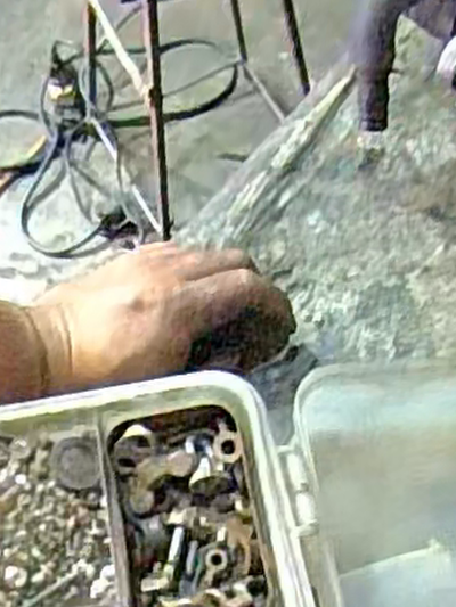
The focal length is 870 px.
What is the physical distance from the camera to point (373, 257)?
0.547m

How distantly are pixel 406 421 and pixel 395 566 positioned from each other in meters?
0.080

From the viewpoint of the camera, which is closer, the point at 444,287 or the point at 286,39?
the point at 444,287

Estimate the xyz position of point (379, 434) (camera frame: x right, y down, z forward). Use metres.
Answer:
(0.081, 0.070, 0.457)

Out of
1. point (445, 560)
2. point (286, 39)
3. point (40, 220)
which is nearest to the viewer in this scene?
point (445, 560)

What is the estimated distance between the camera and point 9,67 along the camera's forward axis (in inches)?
55.04

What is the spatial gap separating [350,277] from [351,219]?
0.044m

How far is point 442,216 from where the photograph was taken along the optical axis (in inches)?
21.94

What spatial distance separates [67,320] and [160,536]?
0.513ft

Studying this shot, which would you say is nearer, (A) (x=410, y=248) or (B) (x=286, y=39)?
(A) (x=410, y=248)

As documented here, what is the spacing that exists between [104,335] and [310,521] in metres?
0.168

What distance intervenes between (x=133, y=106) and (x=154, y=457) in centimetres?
99.6

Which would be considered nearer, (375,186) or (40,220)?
(375,186)

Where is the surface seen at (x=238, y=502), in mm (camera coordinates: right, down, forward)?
(5, 85, 364)

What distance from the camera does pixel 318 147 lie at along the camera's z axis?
23.26 inches

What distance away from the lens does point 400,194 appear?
0.571 meters

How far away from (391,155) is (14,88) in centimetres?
94.0

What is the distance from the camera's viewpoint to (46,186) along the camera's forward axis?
1.292 metres

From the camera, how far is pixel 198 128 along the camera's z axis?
133.9 centimetres

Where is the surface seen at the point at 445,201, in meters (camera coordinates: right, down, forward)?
(0.140, -0.065, 0.564)

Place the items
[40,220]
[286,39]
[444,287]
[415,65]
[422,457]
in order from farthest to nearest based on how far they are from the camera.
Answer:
[286,39], [40,220], [415,65], [444,287], [422,457]

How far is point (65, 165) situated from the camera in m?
1.320

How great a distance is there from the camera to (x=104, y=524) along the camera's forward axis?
369mm
